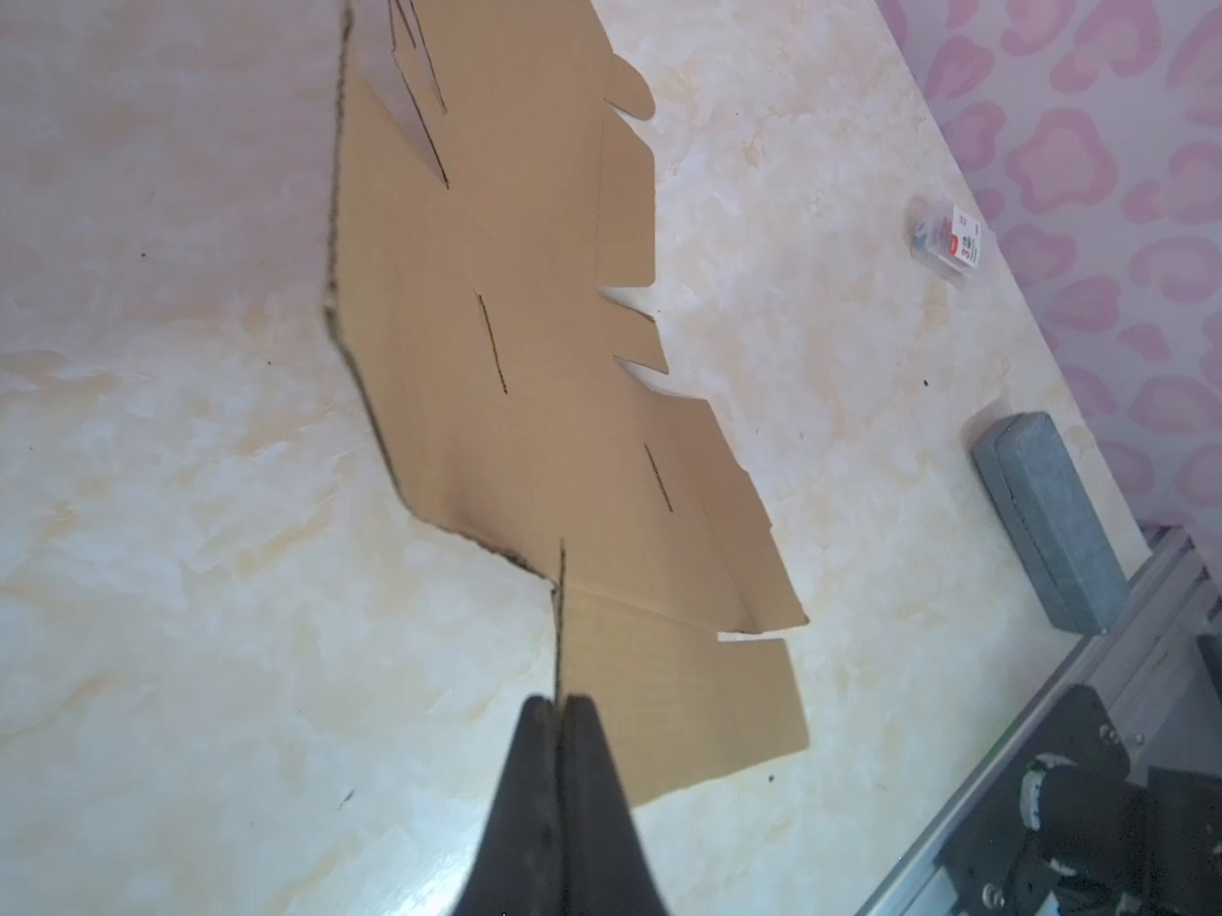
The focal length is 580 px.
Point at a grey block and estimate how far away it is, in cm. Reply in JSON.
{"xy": [1025, 467], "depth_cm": 45.3}
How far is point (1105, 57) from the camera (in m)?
0.493
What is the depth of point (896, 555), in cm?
43.6
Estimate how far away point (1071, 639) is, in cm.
48.0
